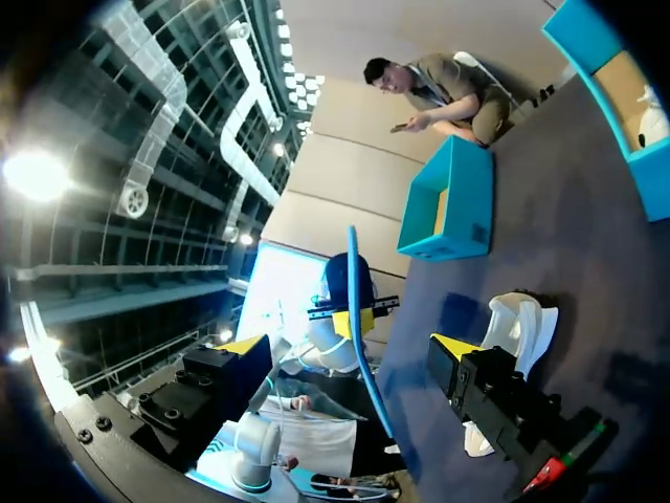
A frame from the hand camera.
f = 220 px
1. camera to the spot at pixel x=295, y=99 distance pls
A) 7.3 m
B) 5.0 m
B)
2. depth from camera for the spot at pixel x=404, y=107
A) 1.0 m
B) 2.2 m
B)
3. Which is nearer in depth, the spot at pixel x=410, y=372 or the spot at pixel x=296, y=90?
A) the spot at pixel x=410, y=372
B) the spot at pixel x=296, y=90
A)
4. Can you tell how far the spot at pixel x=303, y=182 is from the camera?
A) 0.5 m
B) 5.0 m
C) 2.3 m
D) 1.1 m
C)
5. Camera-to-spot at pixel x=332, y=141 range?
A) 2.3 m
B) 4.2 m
A)
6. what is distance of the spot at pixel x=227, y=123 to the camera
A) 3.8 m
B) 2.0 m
A)
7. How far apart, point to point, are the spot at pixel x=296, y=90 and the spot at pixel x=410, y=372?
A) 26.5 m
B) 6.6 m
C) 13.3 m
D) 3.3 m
B)
